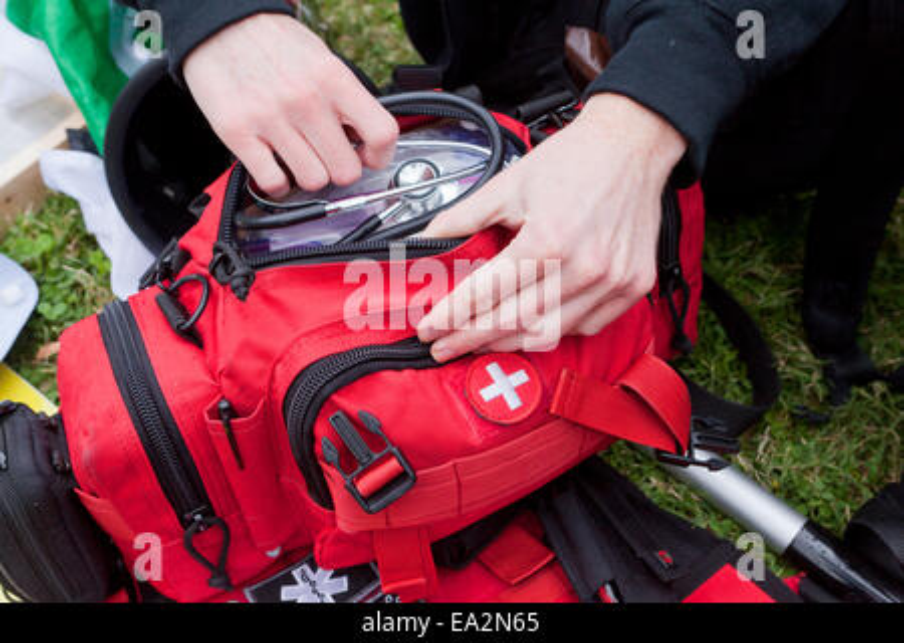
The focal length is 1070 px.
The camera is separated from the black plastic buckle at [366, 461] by 56.6 centimetres.
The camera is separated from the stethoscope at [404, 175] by 63.7 centimetres.
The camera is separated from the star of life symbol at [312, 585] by 70.1 centimetres.
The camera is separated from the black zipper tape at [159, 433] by 59.6 centimetres.
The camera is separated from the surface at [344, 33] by 100.9 centimetres.
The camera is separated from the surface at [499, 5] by 79.4 centimetres.
